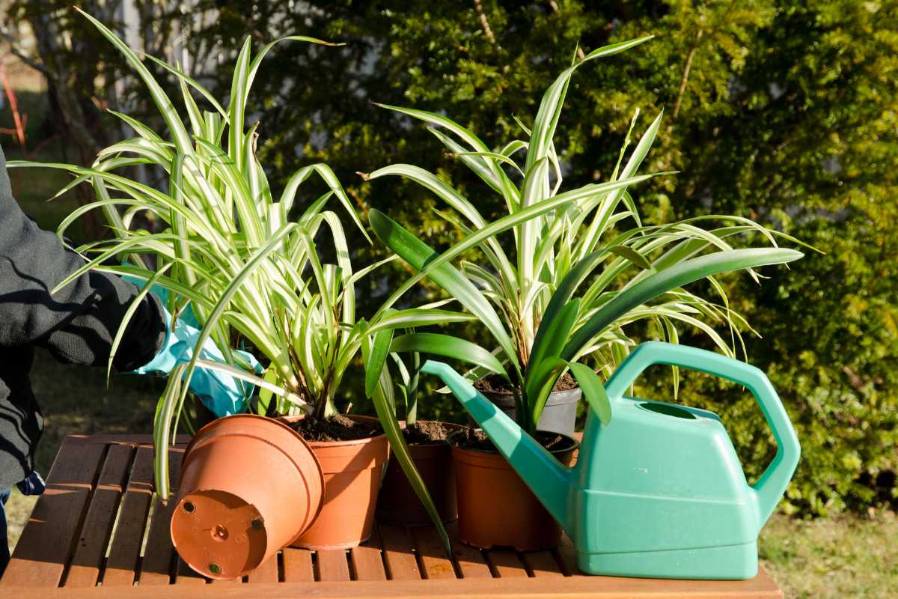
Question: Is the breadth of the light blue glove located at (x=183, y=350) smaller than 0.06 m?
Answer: No

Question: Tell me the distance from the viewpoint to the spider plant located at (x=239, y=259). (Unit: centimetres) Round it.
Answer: 144 cm

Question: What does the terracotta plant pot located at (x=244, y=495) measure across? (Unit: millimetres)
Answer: 165 mm

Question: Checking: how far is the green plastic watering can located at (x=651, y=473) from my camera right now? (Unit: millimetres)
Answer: 1321 mm

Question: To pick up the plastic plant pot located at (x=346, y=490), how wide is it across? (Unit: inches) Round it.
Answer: 5 in

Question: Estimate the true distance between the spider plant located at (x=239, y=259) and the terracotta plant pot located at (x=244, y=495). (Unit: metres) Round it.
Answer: 0.26 m

